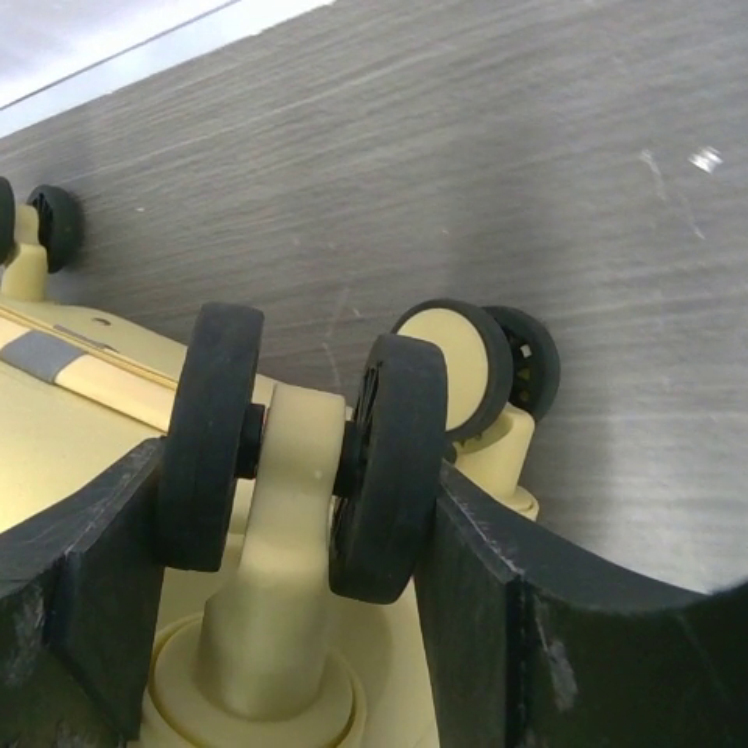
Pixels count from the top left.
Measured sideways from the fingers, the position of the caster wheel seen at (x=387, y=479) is 1.7cm right.
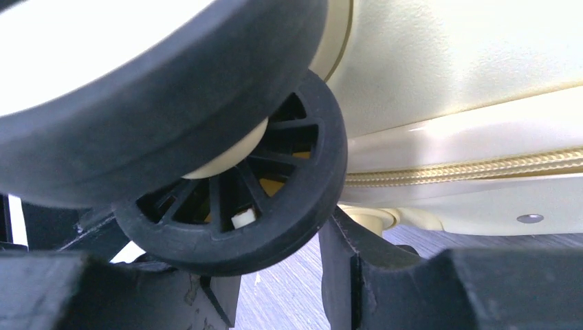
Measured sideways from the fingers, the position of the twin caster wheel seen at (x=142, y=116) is 1.5cm left.
